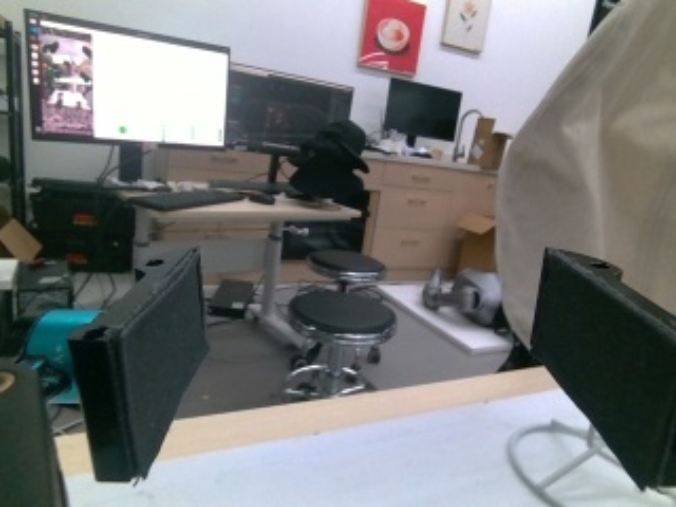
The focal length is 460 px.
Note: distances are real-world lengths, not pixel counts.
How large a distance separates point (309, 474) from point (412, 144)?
319.2 cm

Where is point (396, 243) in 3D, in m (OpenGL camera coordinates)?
(0.372, 0.062, -2.975)

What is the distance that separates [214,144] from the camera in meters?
1.628

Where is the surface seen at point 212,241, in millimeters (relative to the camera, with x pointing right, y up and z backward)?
(-511, 47, -1845)

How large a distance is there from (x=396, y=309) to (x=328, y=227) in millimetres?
649

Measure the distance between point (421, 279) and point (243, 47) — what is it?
1.884 metres

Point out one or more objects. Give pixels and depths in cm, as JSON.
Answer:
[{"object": "beige cloth bag", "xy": [649, 159], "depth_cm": 24.2}]

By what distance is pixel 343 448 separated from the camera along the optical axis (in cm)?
38.6

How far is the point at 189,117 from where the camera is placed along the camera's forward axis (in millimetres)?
1550

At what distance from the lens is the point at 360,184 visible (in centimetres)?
169.3

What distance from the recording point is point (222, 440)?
0.383 m

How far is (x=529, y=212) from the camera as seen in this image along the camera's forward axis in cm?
25.3

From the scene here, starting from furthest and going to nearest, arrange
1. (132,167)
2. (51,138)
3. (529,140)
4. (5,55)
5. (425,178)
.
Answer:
(425,178) → (5,55) → (132,167) → (51,138) → (529,140)

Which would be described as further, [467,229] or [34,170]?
[467,229]

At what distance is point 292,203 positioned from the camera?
5.525 feet

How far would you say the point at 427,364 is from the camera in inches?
77.14

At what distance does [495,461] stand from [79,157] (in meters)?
2.739

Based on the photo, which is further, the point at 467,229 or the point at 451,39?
the point at 451,39
